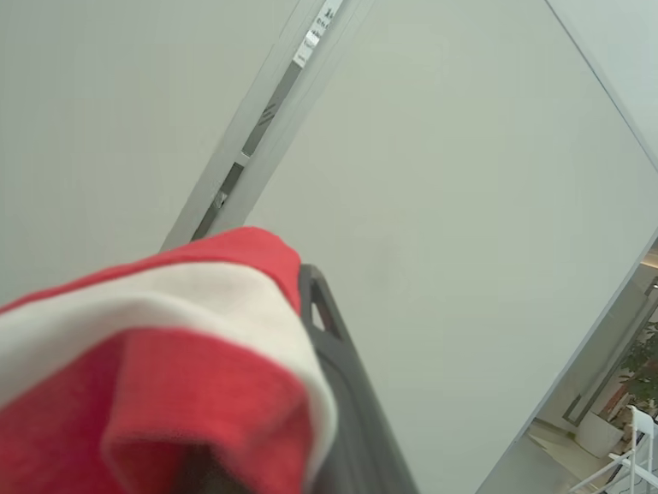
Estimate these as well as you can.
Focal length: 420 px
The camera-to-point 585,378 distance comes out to 4.42 m.
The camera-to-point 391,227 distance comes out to 0.73 m.
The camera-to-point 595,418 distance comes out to 4.32 m.
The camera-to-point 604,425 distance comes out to 4.24 m.
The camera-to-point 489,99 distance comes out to 0.73 m.
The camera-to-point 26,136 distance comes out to 0.44 m.
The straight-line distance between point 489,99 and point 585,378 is 4.60 m.
